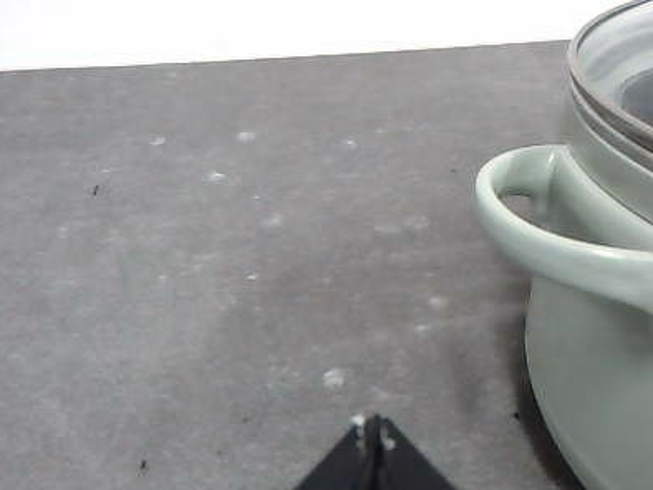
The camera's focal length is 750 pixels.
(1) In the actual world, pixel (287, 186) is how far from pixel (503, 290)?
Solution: about 17.9 cm
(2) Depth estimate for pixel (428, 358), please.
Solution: about 33.3 cm
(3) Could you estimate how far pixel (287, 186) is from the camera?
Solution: about 49.8 cm
